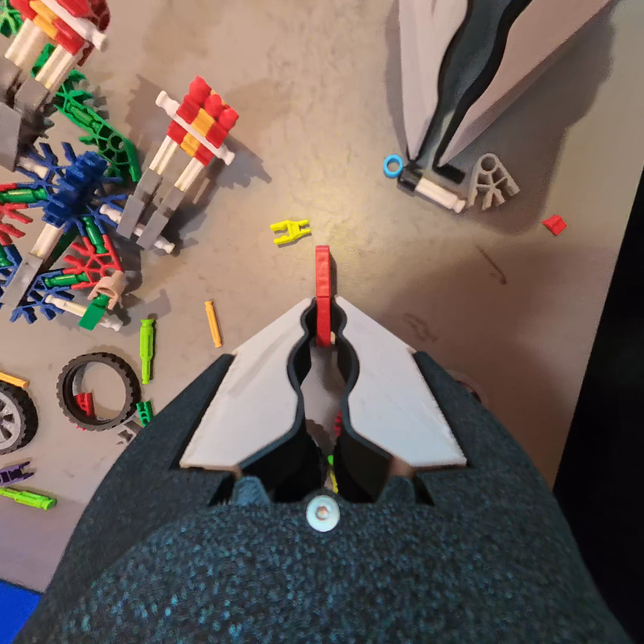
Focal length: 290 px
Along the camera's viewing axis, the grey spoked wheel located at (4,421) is 17.8 cm out.
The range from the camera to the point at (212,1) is 14.8 cm.
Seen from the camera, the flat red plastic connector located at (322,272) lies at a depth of 13.1 cm.
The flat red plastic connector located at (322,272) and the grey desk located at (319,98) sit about 9.0 cm from each other.
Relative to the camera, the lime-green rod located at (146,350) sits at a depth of 16.3 cm.
